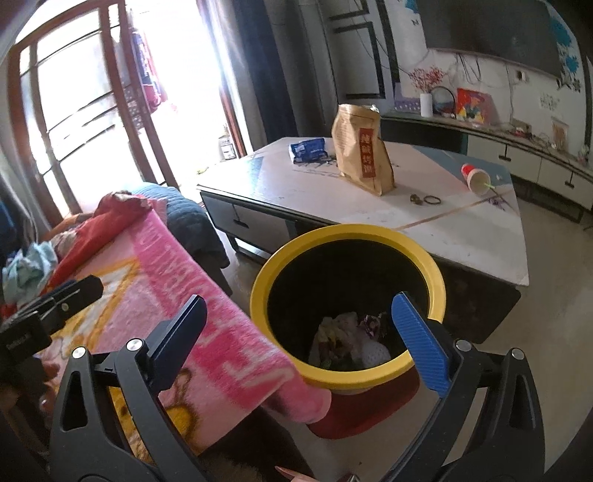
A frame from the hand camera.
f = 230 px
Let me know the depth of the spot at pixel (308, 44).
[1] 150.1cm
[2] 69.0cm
1
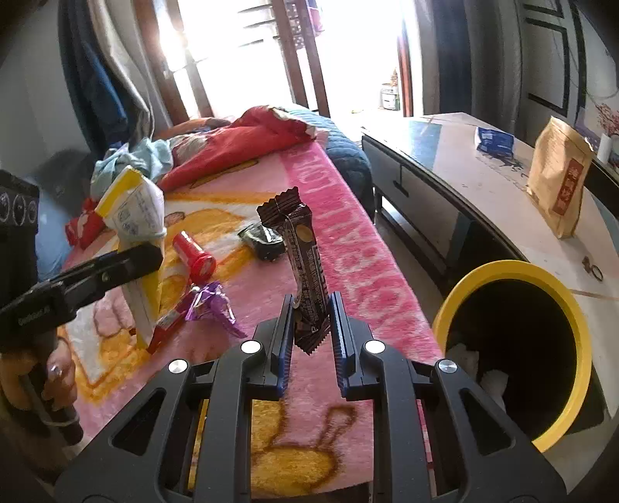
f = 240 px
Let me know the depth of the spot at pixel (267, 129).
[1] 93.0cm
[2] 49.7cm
2
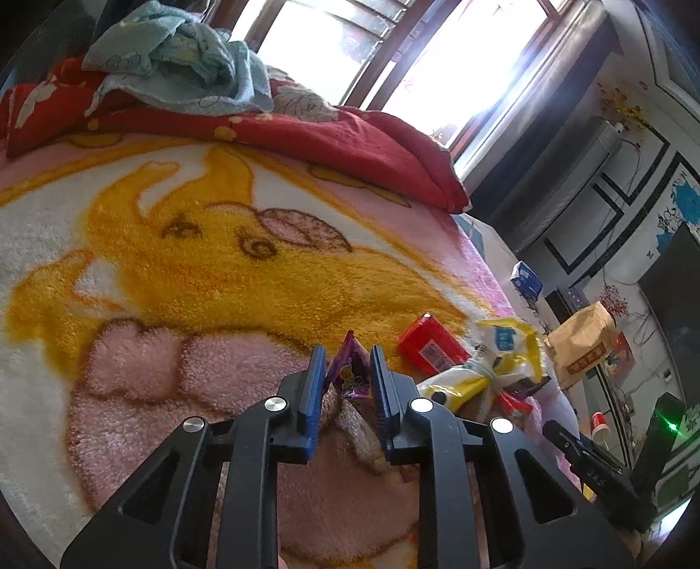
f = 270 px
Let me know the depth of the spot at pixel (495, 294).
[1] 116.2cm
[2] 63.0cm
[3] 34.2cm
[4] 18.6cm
3
